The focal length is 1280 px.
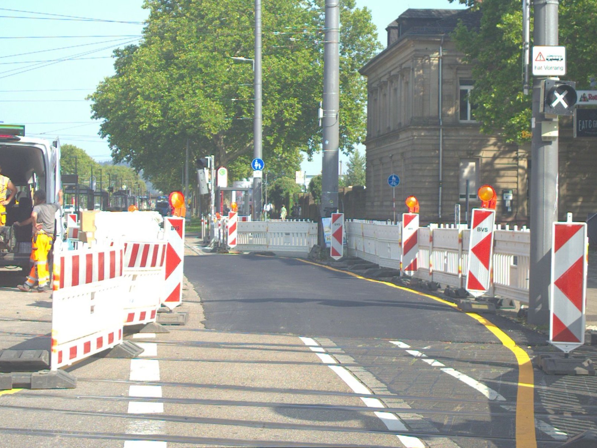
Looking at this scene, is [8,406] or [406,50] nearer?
[8,406]

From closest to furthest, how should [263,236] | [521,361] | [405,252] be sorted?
1. [521,361]
2. [405,252]
3. [263,236]

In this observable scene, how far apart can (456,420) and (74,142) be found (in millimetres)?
15062

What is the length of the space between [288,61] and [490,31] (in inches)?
793

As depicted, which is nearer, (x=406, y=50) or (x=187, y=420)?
(x=187, y=420)

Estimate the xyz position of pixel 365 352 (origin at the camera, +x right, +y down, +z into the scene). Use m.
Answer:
(0.65, 1.25, 12.47)

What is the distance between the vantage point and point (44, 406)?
353 inches

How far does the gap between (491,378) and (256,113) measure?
217 ft

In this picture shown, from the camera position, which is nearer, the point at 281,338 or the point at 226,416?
the point at 226,416

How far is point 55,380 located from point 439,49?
5470 centimetres

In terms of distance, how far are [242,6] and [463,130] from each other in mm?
21860

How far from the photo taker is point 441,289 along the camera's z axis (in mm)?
19244

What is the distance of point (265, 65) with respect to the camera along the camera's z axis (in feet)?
247

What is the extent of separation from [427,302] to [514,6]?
43.1 meters

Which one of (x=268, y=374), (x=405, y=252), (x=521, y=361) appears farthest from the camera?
(x=405, y=252)

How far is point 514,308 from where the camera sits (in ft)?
56.4

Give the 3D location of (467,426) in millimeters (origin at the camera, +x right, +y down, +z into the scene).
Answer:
(1104, 1311, 8363)

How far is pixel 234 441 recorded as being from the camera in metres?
7.72

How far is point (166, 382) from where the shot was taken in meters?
10.2

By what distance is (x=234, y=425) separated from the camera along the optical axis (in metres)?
8.33

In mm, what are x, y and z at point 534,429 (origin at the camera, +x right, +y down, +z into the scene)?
(1530, 1326, 8323)

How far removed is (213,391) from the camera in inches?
382

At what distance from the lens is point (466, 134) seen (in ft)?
207
